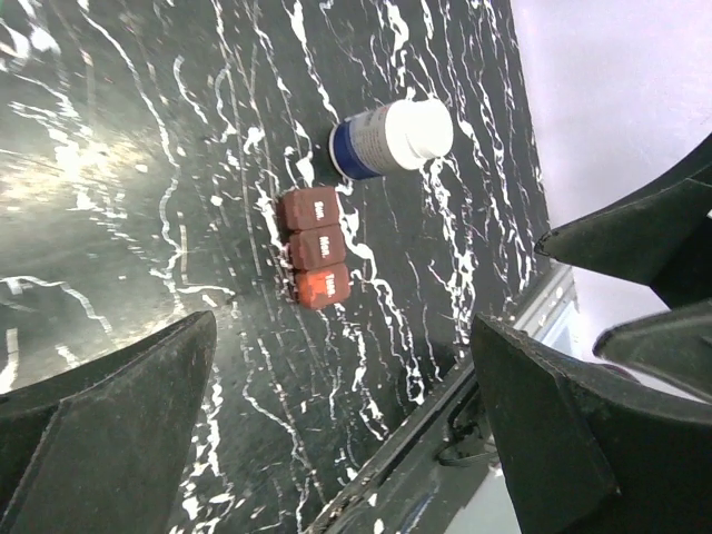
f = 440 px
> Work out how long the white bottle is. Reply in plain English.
Roughly 95 millimetres at its longest.
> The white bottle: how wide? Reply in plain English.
roughly 47 millimetres
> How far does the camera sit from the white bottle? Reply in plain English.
I'd say 304 millimetres.
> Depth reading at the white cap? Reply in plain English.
Looks like 298 millimetres.
